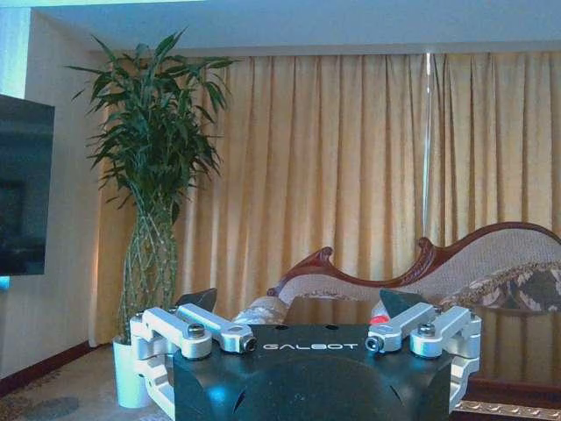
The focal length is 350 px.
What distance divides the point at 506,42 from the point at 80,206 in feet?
10.559

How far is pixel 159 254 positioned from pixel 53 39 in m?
1.576

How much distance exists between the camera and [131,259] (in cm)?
190.2

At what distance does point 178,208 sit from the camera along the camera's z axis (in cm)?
214.4

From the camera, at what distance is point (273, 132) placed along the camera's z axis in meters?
2.601

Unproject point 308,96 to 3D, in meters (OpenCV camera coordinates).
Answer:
(0.197, -0.897, 2.594)

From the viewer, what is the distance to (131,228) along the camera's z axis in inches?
106.47

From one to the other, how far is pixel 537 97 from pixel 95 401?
136.40 inches

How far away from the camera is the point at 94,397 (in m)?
1.935

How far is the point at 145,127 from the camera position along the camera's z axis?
185.3 centimetres

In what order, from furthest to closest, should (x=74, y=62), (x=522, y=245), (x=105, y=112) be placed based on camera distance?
1. (x=105, y=112)
2. (x=74, y=62)
3. (x=522, y=245)

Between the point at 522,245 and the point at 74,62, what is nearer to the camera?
the point at 522,245

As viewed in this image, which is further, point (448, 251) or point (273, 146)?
point (273, 146)

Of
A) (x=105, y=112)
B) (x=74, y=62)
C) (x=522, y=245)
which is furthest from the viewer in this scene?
(x=105, y=112)

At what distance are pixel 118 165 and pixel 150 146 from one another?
62.3 centimetres

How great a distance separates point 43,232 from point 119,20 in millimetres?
1372

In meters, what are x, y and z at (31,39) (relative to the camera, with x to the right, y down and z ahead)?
(-1.512, -1.054, 2.053)

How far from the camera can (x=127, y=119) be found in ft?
6.224

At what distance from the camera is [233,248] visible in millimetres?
2590

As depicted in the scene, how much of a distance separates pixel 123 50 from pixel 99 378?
89.24 inches

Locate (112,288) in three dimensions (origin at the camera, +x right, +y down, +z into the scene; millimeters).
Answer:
(-1345, 578, 2703)

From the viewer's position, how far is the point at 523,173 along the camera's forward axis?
242.7 cm

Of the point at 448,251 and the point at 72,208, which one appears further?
the point at 72,208
